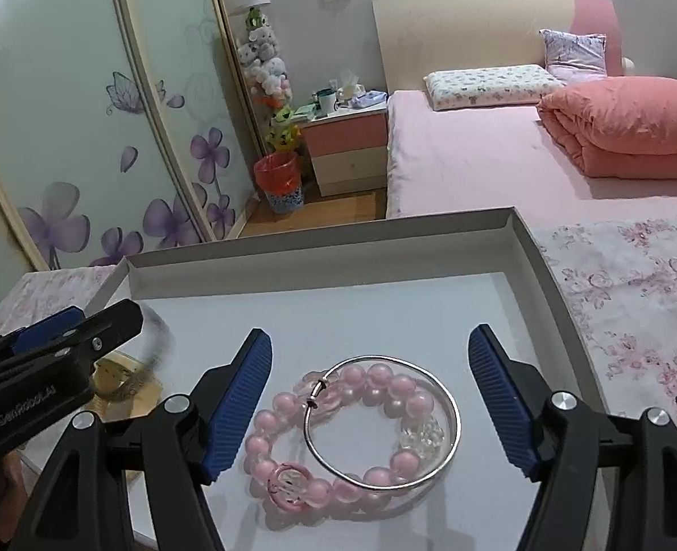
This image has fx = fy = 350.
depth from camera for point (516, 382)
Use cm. about 7.7 cm
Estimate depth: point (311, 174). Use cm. about 198.9 cm
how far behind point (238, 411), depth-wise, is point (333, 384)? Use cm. about 8.1 cm
